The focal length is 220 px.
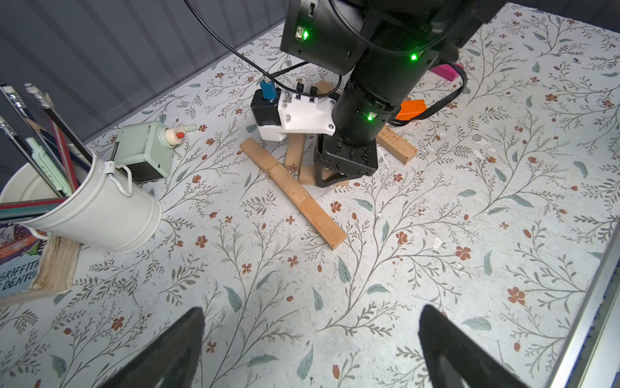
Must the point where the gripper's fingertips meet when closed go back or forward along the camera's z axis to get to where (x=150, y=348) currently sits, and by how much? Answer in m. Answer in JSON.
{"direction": "back", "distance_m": 0.025}

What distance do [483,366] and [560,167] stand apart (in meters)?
0.404

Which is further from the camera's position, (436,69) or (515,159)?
(436,69)

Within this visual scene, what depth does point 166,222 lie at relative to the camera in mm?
326

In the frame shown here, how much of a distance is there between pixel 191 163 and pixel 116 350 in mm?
251

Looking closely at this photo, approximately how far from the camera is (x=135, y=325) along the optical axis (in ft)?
0.869

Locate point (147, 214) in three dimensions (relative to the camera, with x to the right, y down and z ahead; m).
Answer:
(-0.228, 0.029, 0.305)

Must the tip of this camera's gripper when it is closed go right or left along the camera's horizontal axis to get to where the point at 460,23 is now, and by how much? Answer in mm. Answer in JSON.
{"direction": "right", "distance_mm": 93}

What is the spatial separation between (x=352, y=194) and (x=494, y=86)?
0.333 metres

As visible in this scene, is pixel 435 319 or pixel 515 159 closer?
pixel 435 319

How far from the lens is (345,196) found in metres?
0.320

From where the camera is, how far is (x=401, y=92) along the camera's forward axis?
185 mm

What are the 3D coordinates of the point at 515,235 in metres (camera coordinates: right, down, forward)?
(0.261, 0.050, 0.275)

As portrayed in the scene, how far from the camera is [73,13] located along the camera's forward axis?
353 millimetres

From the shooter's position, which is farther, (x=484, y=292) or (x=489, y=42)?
(x=489, y=42)

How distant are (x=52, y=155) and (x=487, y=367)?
39.7 centimetres

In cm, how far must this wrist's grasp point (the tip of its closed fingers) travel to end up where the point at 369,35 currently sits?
17.4

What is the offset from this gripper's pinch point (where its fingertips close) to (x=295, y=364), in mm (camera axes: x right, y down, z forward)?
(-15, 121, 137)

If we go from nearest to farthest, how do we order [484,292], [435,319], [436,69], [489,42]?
[435,319] → [484,292] → [436,69] → [489,42]

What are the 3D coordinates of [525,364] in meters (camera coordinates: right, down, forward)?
(0.216, 0.162, 0.218)

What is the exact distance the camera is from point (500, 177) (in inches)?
12.28

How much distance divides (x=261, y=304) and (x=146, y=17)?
20.67 inches

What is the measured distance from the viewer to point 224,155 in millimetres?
375

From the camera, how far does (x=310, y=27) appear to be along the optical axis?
149mm

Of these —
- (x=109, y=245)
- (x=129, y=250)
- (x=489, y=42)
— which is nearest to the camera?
(x=109, y=245)

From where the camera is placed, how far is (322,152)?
0.742 feet

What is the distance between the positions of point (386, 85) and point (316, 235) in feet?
0.616
